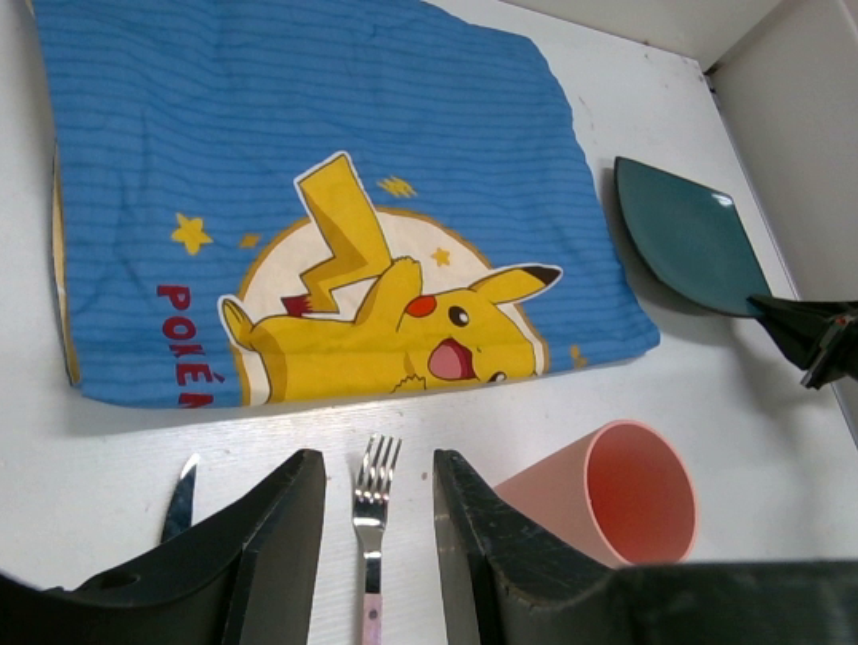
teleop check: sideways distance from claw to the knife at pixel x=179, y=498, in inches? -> Left by 4.7 in.
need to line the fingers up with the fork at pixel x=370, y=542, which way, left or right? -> Left.
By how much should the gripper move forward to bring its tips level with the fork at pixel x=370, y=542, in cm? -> 9.5 cm.
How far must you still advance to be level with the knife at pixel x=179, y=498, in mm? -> 94 mm.
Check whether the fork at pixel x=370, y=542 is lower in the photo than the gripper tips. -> Yes.
